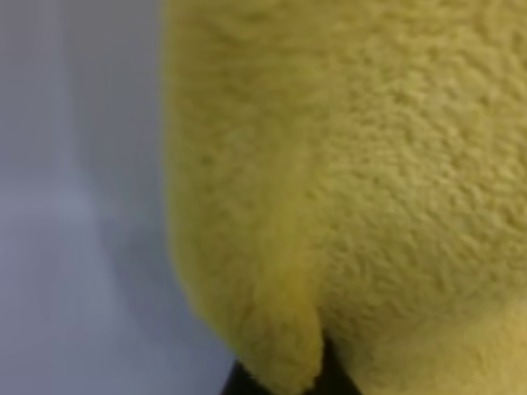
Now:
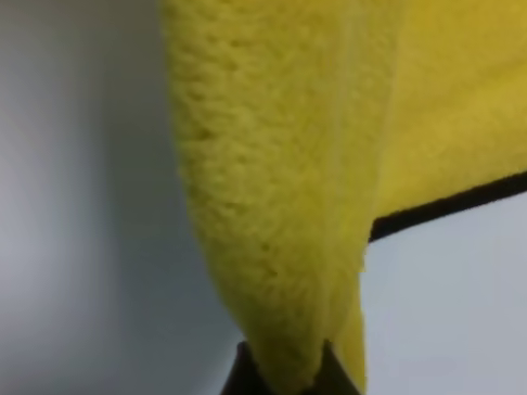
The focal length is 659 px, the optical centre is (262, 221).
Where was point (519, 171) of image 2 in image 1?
out of view
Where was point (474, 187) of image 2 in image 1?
out of view
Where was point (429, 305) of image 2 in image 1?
out of view
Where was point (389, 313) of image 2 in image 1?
out of view
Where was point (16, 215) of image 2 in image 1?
out of view
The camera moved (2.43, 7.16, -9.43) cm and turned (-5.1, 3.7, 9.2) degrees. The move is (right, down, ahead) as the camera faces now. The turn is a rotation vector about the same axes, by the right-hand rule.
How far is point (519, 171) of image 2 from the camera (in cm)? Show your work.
Match in image 1: out of view, so can't triangulate
Estimated depth ≈ 25.0 cm
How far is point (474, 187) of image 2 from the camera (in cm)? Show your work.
Match in image 1: out of view, so can't triangulate
Estimated depth ≈ 24.6 cm
